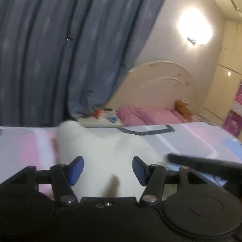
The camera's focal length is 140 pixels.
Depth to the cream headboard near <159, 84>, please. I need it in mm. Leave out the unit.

1594

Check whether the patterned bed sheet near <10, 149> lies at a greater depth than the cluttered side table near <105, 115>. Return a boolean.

False

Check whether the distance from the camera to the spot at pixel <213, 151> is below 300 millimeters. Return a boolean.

False

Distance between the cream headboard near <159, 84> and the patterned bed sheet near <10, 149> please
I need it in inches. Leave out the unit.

64.2

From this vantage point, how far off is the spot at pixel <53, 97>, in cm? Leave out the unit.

106.3

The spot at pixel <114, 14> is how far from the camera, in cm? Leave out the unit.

90.8

